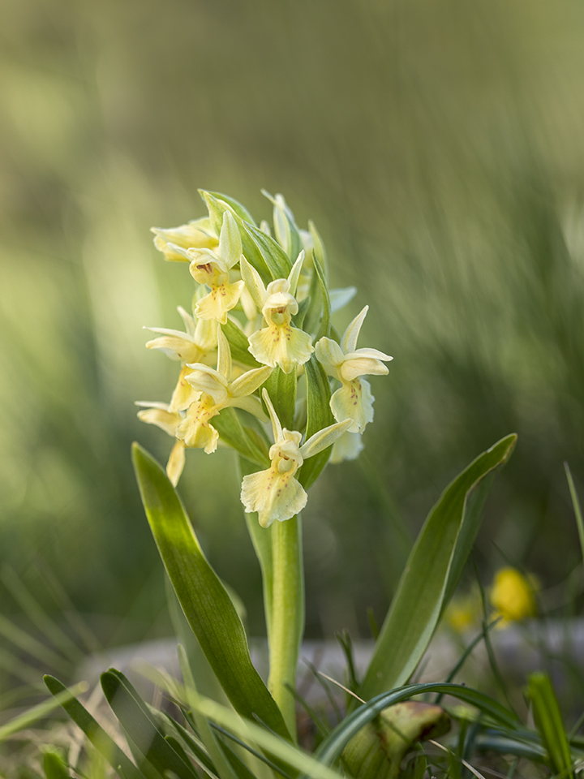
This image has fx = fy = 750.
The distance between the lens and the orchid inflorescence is 119 mm.
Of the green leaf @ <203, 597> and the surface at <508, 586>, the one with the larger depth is the surface at <508, 586>.
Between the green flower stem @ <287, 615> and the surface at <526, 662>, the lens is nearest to the green flower stem @ <287, 615>.
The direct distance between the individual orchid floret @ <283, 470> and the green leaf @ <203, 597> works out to 24 mm.
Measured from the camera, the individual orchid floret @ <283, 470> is 119 mm away.
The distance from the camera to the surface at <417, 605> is 129 mm.
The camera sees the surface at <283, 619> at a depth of 130 mm.
